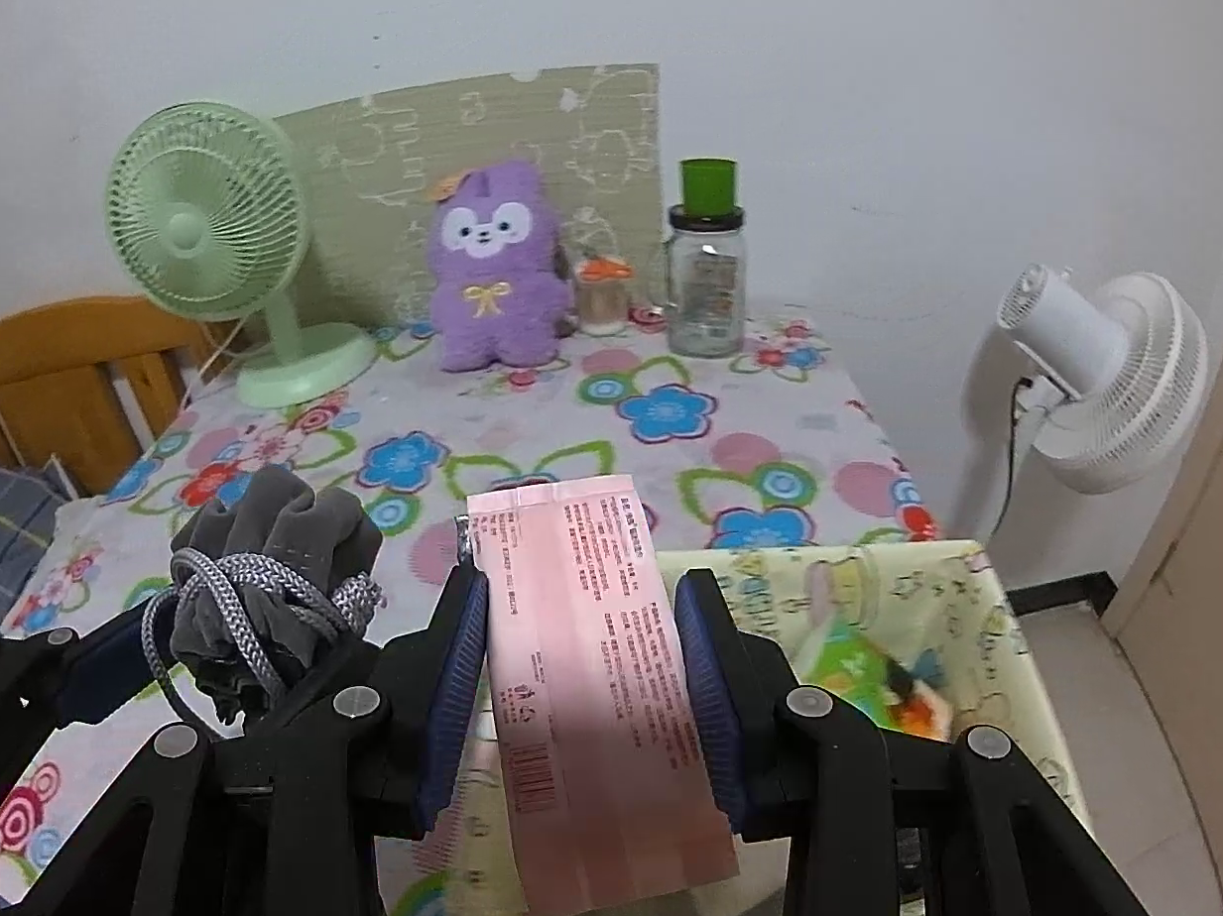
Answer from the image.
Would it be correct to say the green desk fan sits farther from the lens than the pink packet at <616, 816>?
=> yes
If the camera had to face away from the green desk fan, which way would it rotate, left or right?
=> right
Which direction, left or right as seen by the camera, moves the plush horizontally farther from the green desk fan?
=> right
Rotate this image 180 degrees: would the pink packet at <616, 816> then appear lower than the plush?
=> no
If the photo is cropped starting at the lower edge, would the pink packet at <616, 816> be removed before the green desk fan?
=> yes
